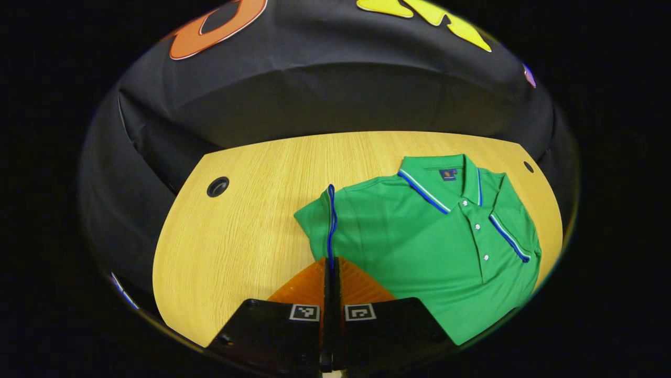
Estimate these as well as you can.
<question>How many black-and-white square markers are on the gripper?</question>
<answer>Two.</answer>
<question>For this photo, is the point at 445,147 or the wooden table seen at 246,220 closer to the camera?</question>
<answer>That's the wooden table seen at 246,220.</answer>
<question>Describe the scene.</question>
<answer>A green polo shirt with blue and white trim lies on a light tabletop. Black cloth with orange and yellow shapes on it is visible behind the table. A gripper with orange fingertips and black-and-white markers reaches in from the bottom, by the shirt's sleeve.</answer>
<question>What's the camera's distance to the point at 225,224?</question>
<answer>Roughly 8.5 inches.</answer>
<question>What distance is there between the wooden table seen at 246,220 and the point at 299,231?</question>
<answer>It's about 3.4 inches.</answer>
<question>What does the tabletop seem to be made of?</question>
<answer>It seems to be made of wood or a wood-look laminate.</answer>
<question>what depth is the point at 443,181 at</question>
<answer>Close to 9.2 inches.</answer>
